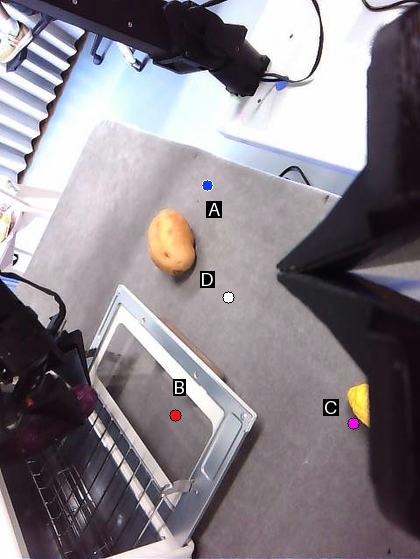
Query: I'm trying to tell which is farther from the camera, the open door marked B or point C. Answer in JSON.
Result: {"result": "open door marked B"}
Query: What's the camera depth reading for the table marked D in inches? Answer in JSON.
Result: {"result_in": 19.5}
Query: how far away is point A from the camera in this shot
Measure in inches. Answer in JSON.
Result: {"result_in": 22.5}
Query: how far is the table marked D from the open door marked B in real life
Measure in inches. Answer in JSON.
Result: {"result_in": 6.5}
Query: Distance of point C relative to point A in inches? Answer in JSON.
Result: {"result_in": 14.2}
